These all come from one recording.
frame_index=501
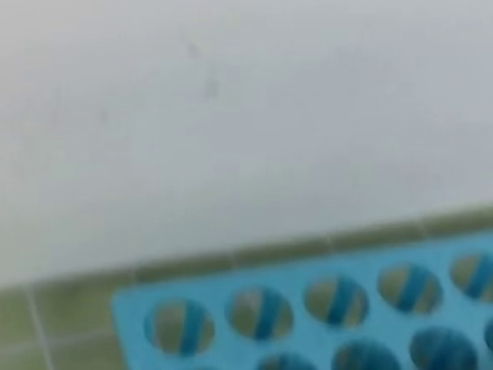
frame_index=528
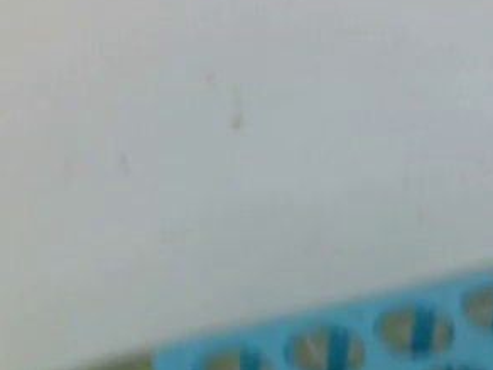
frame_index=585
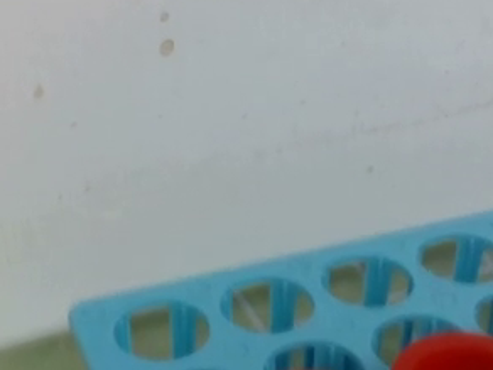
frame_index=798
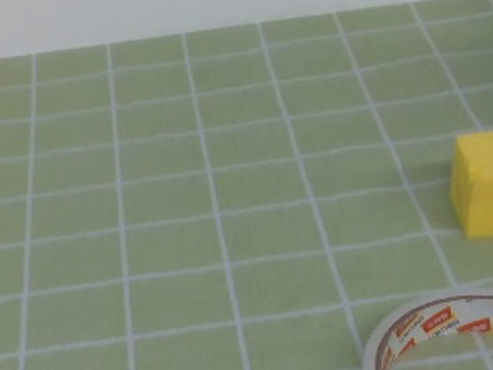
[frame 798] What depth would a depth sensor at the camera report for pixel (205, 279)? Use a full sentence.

The distance between the camera and pixel (205, 279) comes out to 0.523 metres.

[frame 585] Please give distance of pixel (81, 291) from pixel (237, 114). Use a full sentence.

A string stretched from pixel (81, 291) to pixel (237, 114) would measure 0.083 metres.

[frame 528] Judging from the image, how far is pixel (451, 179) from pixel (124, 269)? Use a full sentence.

Pixel (451, 179) and pixel (124, 269) are 0.134 metres apart.

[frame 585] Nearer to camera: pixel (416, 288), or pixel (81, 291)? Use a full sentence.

Depth-wise, of pixel (416, 288) and pixel (81, 291), the nearer is pixel (416, 288).

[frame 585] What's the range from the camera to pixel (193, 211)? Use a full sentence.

The depth of pixel (193, 211) is 0.358 metres.

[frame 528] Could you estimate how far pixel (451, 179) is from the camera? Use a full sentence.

Pixel (451, 179) lies at roughly 0.412 metres from the camera.

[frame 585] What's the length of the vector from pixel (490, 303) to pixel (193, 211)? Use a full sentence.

Measured in 3D, the distance from pixel (490, 303) to pixel (193, 211) is 0.108 metres.

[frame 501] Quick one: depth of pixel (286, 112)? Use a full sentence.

Looking through the camera, pixel (286, 112) is about 0.420 metres away.

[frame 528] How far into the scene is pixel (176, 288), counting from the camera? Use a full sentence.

Measured from the camera, pixel (176, 288) is 0.395 metres away.

